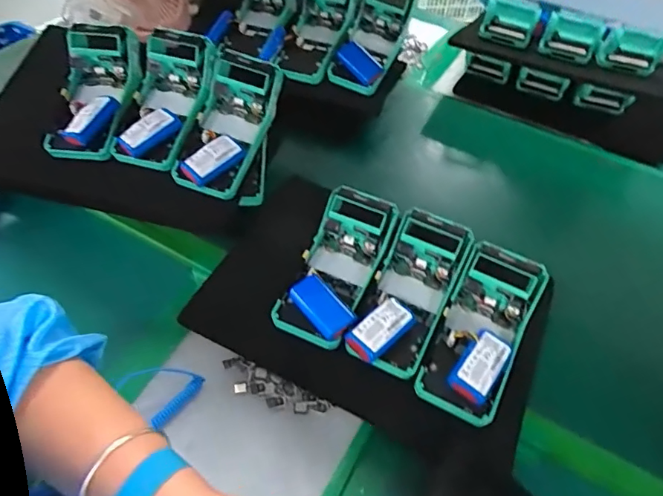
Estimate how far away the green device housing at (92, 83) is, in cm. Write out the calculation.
Edge pixels: (110, 25), (81, 160)
Physical span ≈ 16.5 cm
Apparent span = √((110 − 81)² + (160 − 25)²) = 138 px
Focal length ≈ 490 px
Depth = focal length × physical span ÷ apparent span = 490 × 16.5 ÷ 138 = 58.6 cm
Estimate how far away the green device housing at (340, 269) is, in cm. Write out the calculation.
Edge pixels: (372, 195), (299, 338)
Physical span ≈ 17.1 cm
Apparent span = √((372 − 299)² + (338 − 195)²) = 161 px
Depth = focal length × physical span ÷ apparent span = 490 × 17.1 ÷ 161 = 52.0 cm
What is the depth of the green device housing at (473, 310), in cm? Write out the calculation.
Edge pixels: (516, 253), (449, 414)
Physical span ≈ 16.6 cm
Apparent span = √((516 − 449)² + (414 − 253)²) = 174 px
Depth = focal length × physical span ÷ apparent span = 490 × 16.6 ÷ 174 = 46.7 cm
